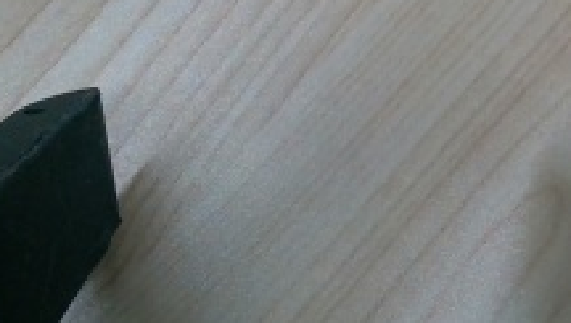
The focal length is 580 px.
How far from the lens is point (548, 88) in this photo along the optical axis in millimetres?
110

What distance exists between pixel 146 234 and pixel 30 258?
0.03 metres

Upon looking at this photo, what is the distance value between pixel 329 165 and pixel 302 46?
0.03m

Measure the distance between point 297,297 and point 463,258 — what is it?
0.03 m

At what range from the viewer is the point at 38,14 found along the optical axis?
0.400 ft

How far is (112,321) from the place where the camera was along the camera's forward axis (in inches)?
3.92

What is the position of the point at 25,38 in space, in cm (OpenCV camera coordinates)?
(-5.3, -2.5, 12.0)

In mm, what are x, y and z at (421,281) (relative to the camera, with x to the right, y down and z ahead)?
(24, 21, 99)

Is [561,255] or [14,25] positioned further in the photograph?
[14,25]

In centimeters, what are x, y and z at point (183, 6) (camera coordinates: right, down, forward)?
(-2.1, -3.2, 12.1)

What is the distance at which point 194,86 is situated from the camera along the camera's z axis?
0.11 metres

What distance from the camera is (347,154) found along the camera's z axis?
0.11 metres

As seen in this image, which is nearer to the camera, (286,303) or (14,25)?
(286,303)

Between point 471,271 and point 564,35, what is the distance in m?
0.05

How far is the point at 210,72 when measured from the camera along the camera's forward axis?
11.5 cm

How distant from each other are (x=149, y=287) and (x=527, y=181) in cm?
7.0

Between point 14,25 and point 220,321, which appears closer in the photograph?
point 220,321

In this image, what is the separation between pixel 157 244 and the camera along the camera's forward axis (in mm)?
104

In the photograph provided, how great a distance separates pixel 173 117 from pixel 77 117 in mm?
31

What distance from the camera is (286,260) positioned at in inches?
3.99

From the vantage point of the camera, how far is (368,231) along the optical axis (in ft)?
0.34
